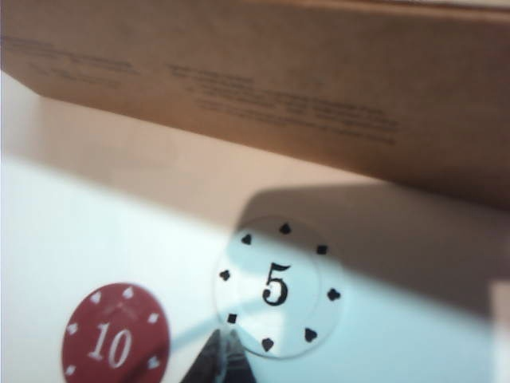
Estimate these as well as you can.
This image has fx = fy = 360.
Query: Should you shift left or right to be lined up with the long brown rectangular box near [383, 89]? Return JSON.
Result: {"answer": "right"}
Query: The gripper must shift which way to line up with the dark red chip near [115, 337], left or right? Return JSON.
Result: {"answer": "left"}
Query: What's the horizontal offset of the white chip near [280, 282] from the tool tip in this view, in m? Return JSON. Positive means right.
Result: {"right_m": 0.015}
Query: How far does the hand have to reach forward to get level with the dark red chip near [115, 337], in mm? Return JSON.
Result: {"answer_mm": 11}
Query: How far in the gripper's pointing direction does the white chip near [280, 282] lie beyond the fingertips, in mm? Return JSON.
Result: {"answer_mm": 14}
